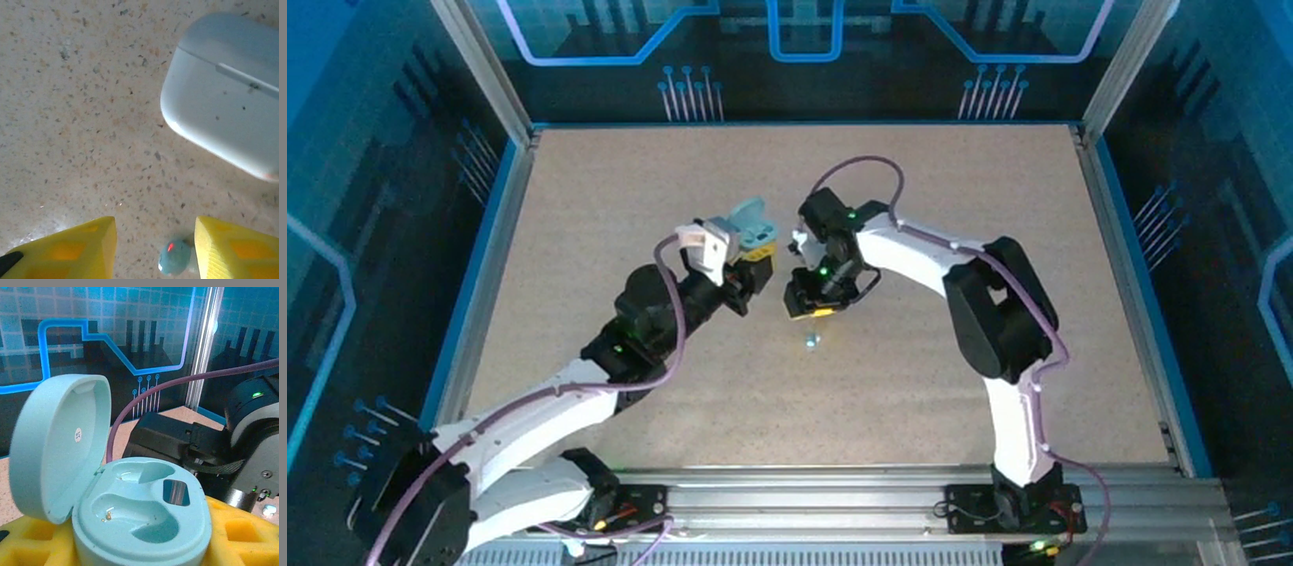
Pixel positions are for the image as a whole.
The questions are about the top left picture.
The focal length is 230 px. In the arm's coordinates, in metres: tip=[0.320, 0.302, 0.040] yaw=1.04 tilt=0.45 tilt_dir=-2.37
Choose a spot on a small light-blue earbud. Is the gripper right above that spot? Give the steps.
Small light-blue earbud: pixel (174, 257)
Spot straight below the gripper: (178, 192)
Gap right in the picture ≈ 0.001 m
Gap up in the picture ≈ -0.039 m
Picture right, in the arm's axes = (cos(yaw), sin(yaw)) = (cos(1.04), sin(1.04)) = (0.506, 0.862)
Picture up, in the arm's axes = (-sin(yaw), cos(yaw)) = (-0.862, 0.506)
Move = gap right * picture right + gap up * picture up = 0.001 * (0.506, 0.862) + (-0.039) * (-0.862, 0.506) = (0.034, -0.019) m
Goal = tip + move = (0.320, 0.302) + (0.034, -0.019) = (0.354, 0.283) m
Distance to move = sqrt(0.034^2 + (-0.019)^2) = 0.039 m
Lined up (within 0.02 m)? 0.039 >= 0.02, so no
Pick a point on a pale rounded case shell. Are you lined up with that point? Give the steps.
Pale rounded case shell: pixel (250, 94)
Spot straight below the gripper: (178, 192)
Gap right in the picture ≈ 0.029 m
Gap up in the picture ≈ 0.053 m
Picture right, in the arm's axes = (cos(yaw), sin(yaw)) = (cos(1.04), sin(1.04)) = (0.506, 0.862)
Picture up, in the arm's axes = (-sin(yaw), cos(yaw)) = (-0.862, 0.506)
Move = gap right * picture right + gap up * picture up = 0.029 * (0.506, 0.862) + 0.053 * (-0.862, 0.506) = (-0.031, 0.052) m
Goal = tip + move = (0.320, 0.302) + (-0.031, 0.052) = (0.289, 0.354) m
Distance to move = sqrt((-0.031)^2 + 0.052^2) = 0.061 m
Lined up (within 0.02 m)? 0.061 >= 0.02, so no
